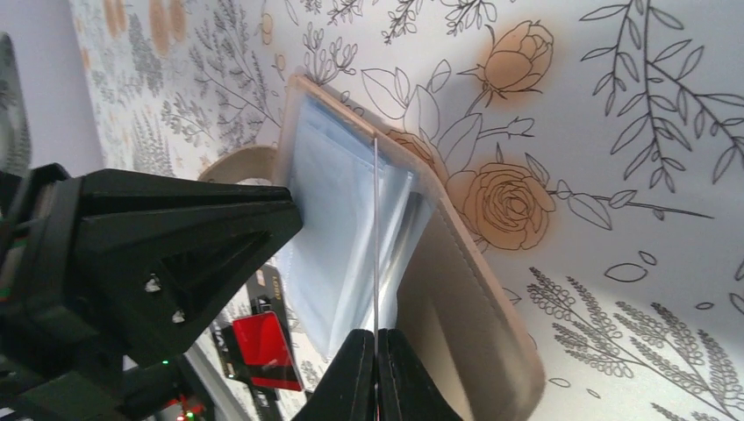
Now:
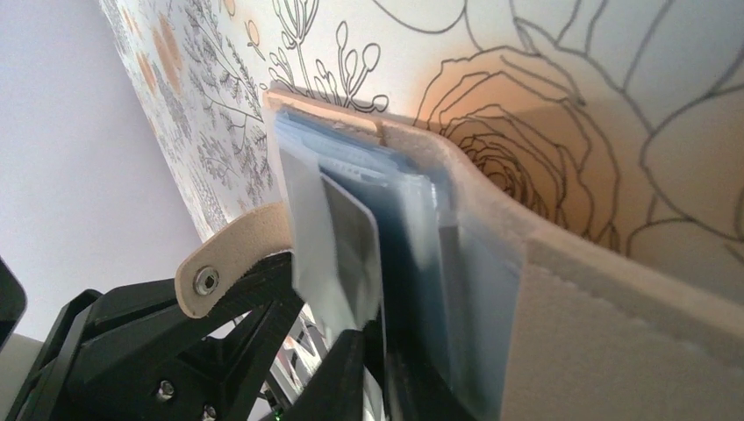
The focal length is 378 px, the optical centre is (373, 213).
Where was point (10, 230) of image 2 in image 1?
out of view
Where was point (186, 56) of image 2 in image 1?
[194, 37]
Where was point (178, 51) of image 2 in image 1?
[184, 28]
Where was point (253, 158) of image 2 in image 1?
[241, 132]
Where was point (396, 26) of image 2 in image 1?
[374, 107]
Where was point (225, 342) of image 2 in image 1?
[187, 259]
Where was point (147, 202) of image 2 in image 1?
[55, 131]
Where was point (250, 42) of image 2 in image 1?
[275, 65]
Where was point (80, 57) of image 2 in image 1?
out of view
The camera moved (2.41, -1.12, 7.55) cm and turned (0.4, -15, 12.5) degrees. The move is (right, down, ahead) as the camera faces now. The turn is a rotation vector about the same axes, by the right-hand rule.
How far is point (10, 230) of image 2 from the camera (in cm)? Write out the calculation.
Match in image 1: out of view, so can't triangulate
Depth ≈ 50.3 cm
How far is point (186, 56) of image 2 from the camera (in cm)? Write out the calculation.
Match in image 1: (194, 37)
Lens distortion: small
Without the rotation = (194, 37) rotated by (-0.4, 15, -12.5) degrees = (274, 85)
Shift in x = 274 - 186 = 88 px
Pixels from centre = 274 - 373 = -99 px
Depth = (focal length × move right - pixels from centre × move ahead) / shift = (378 × 2.41 - (-99) × 7.55) / 88 = (910.98 - (-747.45)) / 88 = 1658.43 / 88 = 18.8 cm
